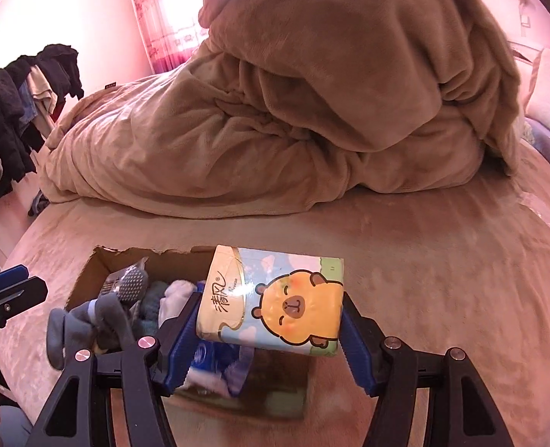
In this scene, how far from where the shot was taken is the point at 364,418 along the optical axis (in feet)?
0.433

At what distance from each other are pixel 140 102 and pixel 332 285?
1.385 feet

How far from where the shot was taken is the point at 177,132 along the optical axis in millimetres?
281

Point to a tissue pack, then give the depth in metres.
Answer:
[272,300], 0.098 metres

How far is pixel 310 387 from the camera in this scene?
0.162 metres

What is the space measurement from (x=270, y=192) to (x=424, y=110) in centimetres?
22.5

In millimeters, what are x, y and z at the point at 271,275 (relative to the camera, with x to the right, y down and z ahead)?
(-1, 23, 103)

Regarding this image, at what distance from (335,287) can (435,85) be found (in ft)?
0.824

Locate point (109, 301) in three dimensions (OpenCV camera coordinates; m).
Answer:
(-0.142, 0.066, 0.160)

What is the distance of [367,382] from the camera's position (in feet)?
0.207

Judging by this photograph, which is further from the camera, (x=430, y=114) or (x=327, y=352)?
(x=430, y=114)

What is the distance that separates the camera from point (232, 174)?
0.310m

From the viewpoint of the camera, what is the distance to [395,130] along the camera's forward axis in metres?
0.221

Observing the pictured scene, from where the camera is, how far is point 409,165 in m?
0.297

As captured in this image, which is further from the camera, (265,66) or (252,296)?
(265,66)

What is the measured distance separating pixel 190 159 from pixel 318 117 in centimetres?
17.2

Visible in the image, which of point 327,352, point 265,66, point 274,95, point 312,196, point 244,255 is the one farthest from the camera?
point 312,196

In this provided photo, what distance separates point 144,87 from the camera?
1.730ft
